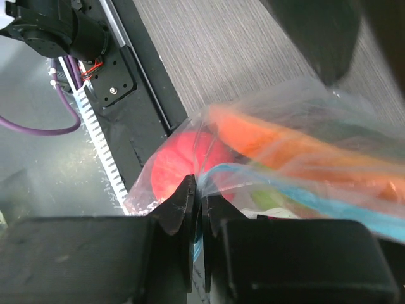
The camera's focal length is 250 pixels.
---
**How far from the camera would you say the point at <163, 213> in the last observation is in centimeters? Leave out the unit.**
8.7

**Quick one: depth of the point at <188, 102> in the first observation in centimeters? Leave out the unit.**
35.0

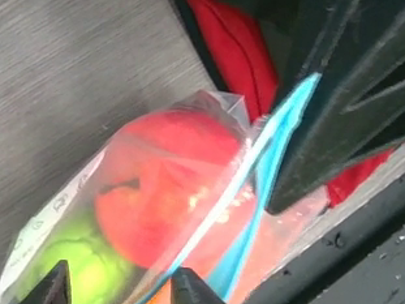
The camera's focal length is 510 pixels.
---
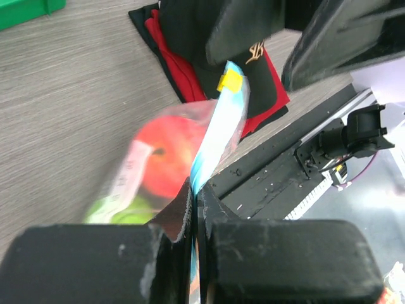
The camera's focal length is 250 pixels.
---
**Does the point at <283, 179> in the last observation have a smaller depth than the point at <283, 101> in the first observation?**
no

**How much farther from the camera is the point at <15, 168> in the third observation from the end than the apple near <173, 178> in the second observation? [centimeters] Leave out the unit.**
25.1

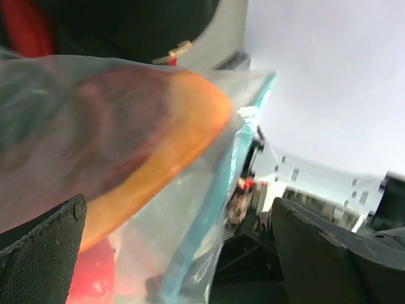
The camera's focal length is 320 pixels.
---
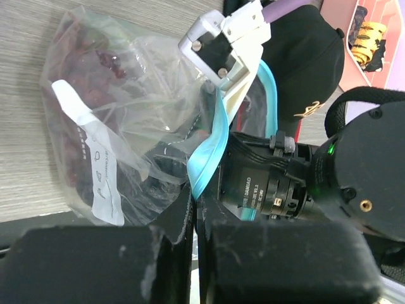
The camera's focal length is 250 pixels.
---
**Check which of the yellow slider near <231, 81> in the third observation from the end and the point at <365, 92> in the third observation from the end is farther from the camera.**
point at <365, 92> in the third observation from the end

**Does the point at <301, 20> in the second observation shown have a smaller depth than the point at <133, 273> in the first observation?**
no

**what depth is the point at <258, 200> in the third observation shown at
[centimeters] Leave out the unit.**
46.8

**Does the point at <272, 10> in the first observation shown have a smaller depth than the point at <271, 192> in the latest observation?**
yes

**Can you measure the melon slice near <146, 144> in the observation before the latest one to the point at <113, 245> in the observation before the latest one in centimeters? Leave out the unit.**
7.0

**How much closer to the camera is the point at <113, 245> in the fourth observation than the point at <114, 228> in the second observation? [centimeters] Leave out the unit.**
3.9

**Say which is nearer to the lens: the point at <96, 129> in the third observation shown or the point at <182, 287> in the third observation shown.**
point at <182, 287> in the third observation shown

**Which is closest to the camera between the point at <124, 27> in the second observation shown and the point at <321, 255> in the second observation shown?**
point at <124, 27> in the second observation shown

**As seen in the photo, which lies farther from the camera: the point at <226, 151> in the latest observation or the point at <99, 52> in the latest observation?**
point at <99, 52> in the latest observation

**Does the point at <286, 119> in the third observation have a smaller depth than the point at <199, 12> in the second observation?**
no

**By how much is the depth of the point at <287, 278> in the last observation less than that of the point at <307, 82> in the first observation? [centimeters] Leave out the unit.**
26.5

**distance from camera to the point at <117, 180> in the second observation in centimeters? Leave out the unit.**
24.1

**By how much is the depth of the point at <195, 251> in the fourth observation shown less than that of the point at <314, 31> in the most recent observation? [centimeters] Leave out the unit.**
15.1

